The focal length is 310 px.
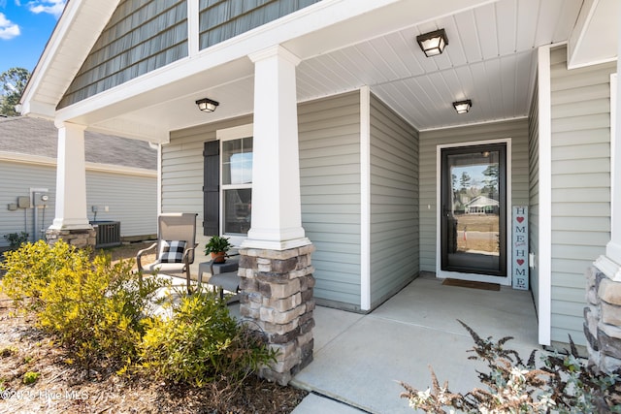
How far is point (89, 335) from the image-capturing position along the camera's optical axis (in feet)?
8.36

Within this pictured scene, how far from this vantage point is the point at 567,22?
2299 millimetres

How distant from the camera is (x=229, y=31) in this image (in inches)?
102

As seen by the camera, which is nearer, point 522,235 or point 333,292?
point 333,292

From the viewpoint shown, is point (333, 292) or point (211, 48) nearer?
point (211, 48)

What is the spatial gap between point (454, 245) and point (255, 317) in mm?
4057

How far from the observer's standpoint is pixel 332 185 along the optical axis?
385cm

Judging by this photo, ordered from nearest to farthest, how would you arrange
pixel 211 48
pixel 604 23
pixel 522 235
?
pixel 604 23 < pixel 211 48 < pixel 522 235

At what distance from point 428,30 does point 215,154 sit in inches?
139

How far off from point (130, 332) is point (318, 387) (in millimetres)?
1401

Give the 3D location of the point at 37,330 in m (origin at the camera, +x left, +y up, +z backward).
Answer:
(2.68, -1.21, -3.04)

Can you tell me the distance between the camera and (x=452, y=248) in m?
5.21

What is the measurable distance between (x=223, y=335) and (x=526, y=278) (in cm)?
452

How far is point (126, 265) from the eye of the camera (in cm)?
312

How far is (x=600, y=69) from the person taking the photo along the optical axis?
251cm

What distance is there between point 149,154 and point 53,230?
328 inches

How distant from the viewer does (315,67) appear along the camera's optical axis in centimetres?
313

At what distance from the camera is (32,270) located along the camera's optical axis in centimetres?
345

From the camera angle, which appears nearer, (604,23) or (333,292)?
(604,23)

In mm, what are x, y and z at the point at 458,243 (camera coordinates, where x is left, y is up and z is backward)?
(-2472, -616, -5176)

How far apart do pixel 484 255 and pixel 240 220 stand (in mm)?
3950

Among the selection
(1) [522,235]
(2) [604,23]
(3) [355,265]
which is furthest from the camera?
(1) [522,235]

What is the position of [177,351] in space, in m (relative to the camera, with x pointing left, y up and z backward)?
(0.85, -0.92, -1.97)
